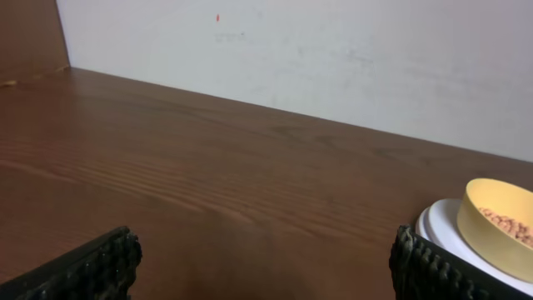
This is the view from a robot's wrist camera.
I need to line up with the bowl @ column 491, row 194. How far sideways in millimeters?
270 right
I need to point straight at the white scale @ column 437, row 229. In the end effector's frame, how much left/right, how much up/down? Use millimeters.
191 right; 142 down
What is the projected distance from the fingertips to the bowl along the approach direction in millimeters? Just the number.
198
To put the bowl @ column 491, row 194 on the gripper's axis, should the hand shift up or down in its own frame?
down
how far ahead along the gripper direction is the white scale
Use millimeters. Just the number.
163
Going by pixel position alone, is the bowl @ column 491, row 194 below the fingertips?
no
